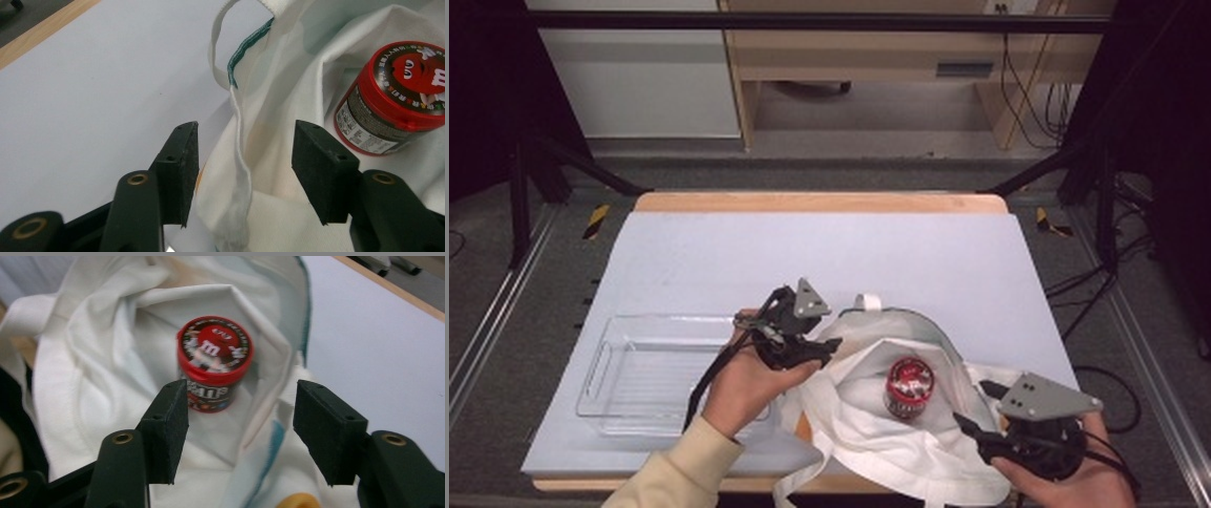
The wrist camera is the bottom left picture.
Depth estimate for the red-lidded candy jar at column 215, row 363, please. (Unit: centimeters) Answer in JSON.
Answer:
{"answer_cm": 17.7}
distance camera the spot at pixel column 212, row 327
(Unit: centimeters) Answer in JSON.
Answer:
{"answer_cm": 19.5}
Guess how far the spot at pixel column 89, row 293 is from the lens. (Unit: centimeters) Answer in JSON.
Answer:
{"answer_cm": 22.6}
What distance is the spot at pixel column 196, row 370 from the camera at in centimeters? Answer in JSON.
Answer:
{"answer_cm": 17.4}
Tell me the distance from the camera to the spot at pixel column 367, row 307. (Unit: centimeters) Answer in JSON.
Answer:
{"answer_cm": 37.6}
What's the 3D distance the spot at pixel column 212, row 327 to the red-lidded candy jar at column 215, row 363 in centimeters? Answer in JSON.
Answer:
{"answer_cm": 3.7}
